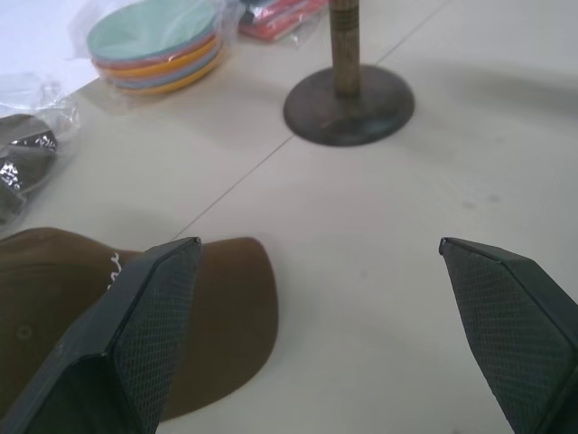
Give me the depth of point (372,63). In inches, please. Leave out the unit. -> 18.5
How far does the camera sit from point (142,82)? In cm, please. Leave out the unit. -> 49.0
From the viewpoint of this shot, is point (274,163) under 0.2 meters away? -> No.
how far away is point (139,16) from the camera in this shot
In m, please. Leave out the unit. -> 0.533
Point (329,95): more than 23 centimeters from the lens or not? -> Yes.
